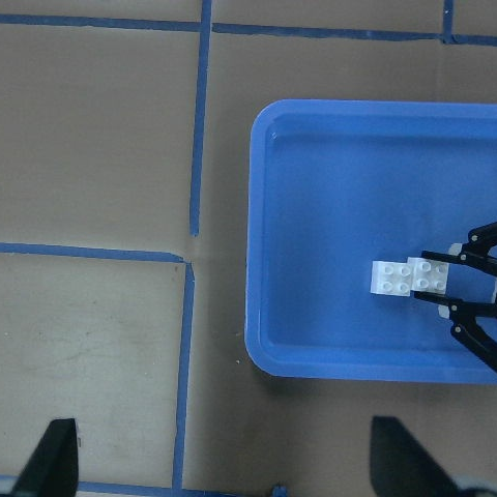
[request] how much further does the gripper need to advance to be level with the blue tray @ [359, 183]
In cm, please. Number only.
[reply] 34.1
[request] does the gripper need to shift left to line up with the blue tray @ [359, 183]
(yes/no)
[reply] no
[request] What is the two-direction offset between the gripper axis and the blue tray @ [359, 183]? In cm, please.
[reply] right: 15.8 and up: 8.7
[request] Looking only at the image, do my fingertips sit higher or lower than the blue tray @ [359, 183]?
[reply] lower
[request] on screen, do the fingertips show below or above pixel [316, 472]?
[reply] above
